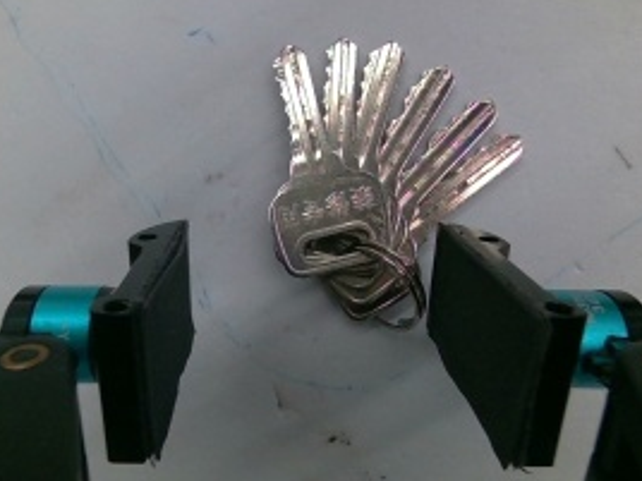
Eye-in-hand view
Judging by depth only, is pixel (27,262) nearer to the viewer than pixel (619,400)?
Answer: no
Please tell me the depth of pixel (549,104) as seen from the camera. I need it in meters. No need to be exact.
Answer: 0.11 metres
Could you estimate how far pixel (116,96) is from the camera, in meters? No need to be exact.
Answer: 0.12 metres
